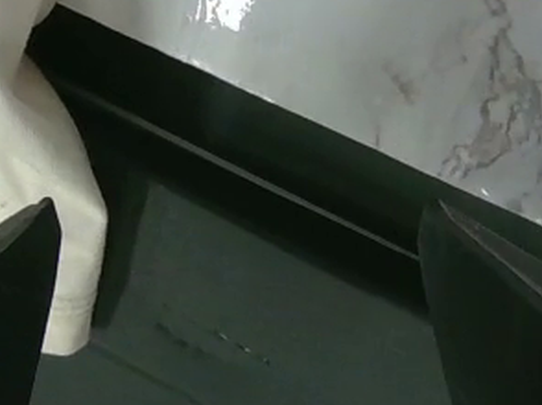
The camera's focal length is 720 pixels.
Operator: The surface at 164,400 to the surface at 30,245, how far?
Robot: Approx. 4.2 inches
Operator: How far from the camera would you say the surface at 343,70 is?
Robot: Approx. 6.1 inches
Operator: what is distance of the surface at 360,54 to the camera
Robot: Approx. 5.9 inches
Operator: i need the depth for the surface at 30,245
Robot: Approx. 5.2 inches
Operator: Give me the depth of the surface at 282,28.
Robot: Approx. 6.0 inches
Operator: the camera and the surface at 259,201 less than 9 inches apart?
Robot: Yes
